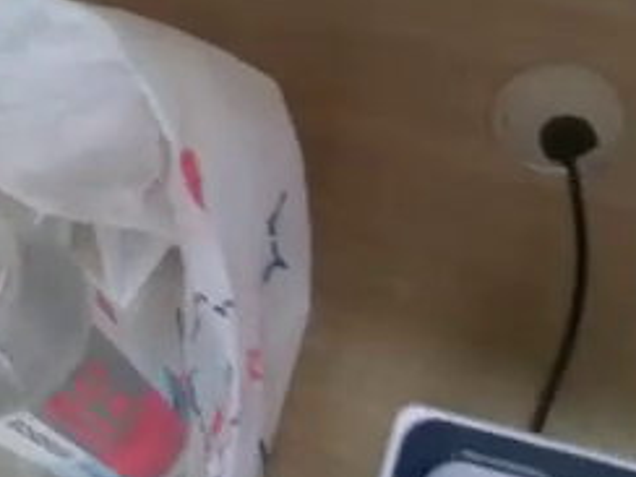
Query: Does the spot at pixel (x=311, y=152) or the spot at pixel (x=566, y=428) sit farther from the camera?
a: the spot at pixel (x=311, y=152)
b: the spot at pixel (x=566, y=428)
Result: a
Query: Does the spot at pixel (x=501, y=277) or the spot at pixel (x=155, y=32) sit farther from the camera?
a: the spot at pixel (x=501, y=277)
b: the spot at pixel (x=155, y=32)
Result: a
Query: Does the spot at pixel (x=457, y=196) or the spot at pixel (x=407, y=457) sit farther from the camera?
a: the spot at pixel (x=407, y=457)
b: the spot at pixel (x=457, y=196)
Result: b
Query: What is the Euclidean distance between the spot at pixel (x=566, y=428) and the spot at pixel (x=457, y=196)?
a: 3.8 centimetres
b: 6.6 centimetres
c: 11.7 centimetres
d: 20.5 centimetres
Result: c
